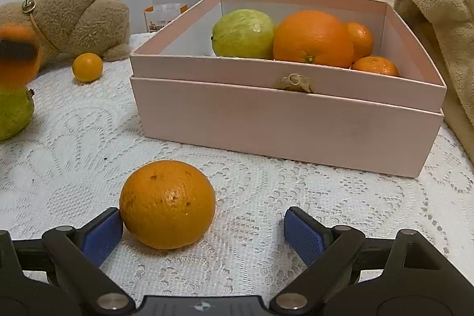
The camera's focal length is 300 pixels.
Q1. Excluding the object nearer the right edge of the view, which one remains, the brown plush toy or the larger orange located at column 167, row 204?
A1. The brown plush toy

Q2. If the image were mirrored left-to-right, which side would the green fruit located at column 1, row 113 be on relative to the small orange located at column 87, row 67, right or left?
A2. Right

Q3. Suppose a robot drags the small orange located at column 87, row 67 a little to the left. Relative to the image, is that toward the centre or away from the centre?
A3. Away from the centre

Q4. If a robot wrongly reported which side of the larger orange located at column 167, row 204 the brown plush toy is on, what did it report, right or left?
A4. Right

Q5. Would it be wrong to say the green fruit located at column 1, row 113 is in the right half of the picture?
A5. Yes

